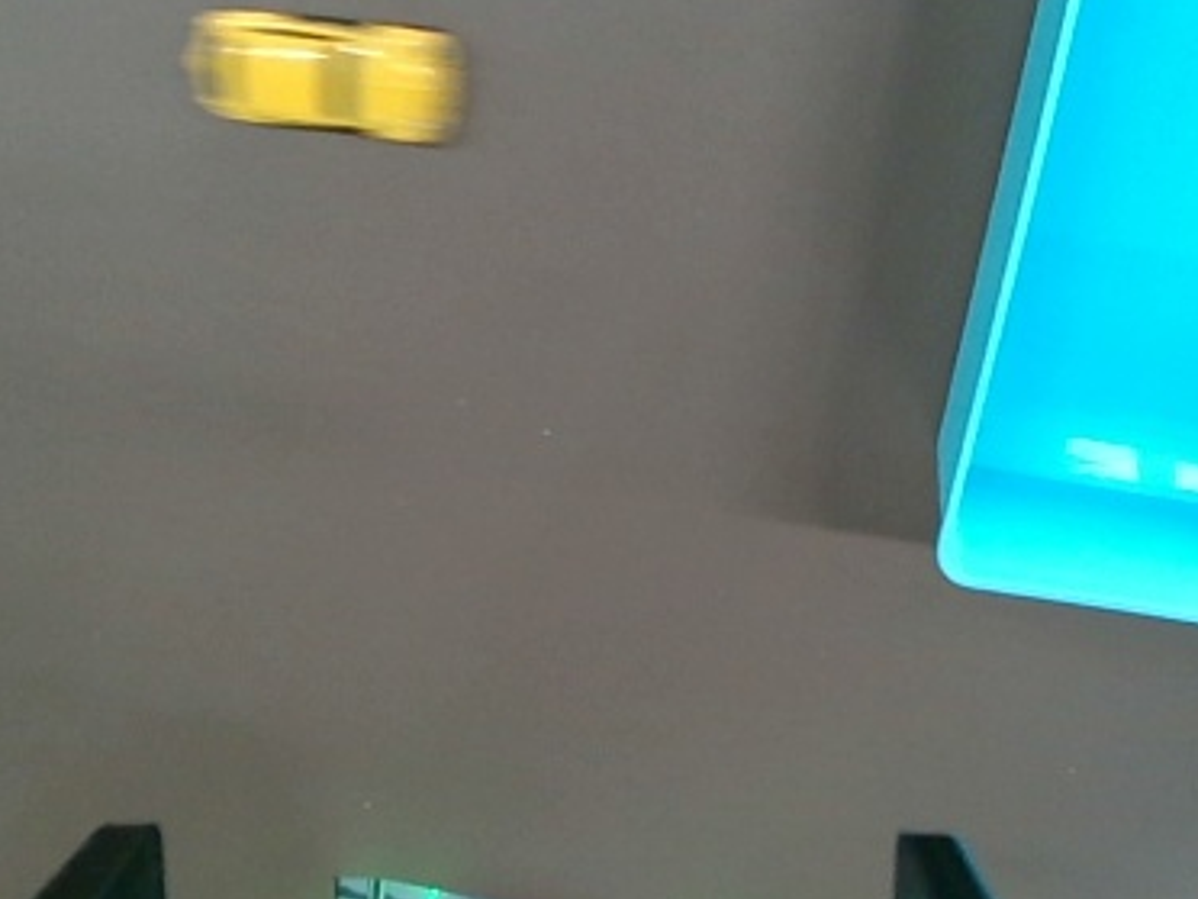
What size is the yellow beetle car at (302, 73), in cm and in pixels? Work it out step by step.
Real size ≈ 12.6 cm
Endpoints: (184, 61), (463, 90)
Size in the image = √((463 − 184)² + (90 − 61)²) = 281 px
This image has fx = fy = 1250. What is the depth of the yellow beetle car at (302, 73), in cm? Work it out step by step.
Distance = focal length × real size ÷ size in the image = 1250 × 12.6 ÷ 281 = 56.0 cm
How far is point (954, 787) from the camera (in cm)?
62.8
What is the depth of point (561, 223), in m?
0.55
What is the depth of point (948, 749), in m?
0.62
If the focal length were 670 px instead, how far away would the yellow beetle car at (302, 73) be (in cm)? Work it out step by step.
Distance = focal length × real size ÷ size in the image = 670 × 12.6 ÷ 281 = 30.0 cm
